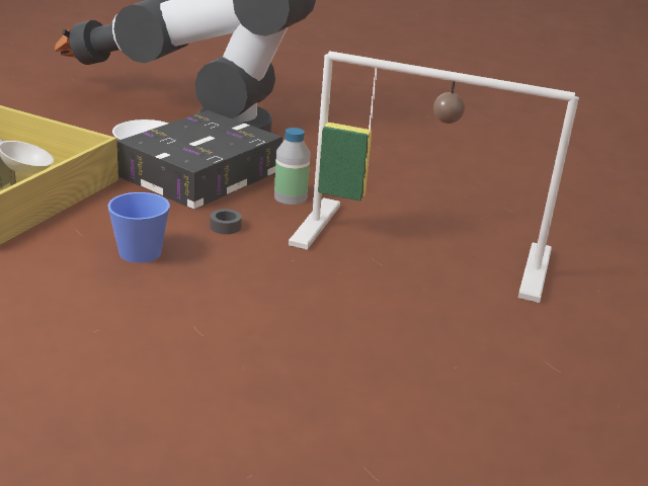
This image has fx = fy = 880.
deeper object, the spot at pixel (394,382) vs the ball at (449,107) ... ball at (449,107)
the cup at (139,232) distance from lens (feet) ... 3.9
greater camera distance (the spot at pixel (180,375), the bowl at (24,157)) ... bowl at (24,157)
depth reading for the spot at pixel (151,162) (feet) ... 4.6
camera range to the sponge at (344,161) (feet) ... 4.2
nearer item, the spot at pixel (112,105) vs the spot at pixel (542,81) ... spot at pixel (112,105)
camera depth of the spot at pixel (131,180) (feet) ... 4.7
depth reading for the spot at pixel (284,175) (feet) ... 4.6
